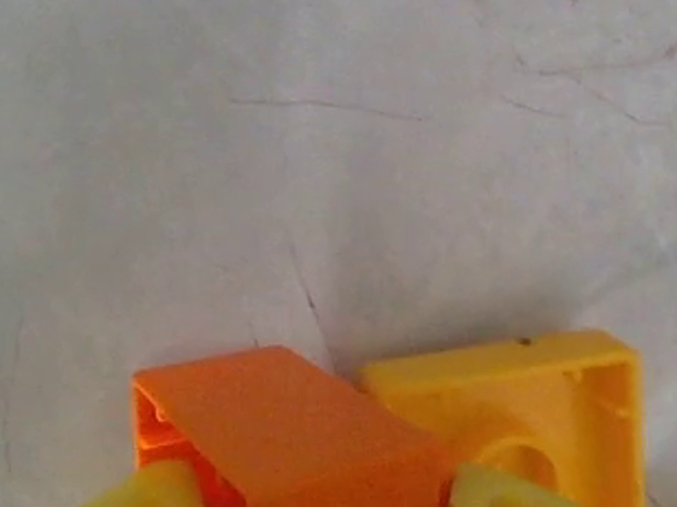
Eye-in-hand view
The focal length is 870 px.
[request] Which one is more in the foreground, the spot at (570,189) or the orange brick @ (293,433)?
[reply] Pretty sure it's the orange brick @ (293,433).
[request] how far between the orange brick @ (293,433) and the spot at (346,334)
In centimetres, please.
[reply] Best guess: 2.6cm.
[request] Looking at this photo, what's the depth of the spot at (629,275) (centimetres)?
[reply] Somewhere near 11.5cm.
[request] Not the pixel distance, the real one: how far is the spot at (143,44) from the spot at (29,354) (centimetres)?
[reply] That's roughly 3.9cm.
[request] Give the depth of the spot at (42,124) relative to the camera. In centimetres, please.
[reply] The depth is 9.7cm.
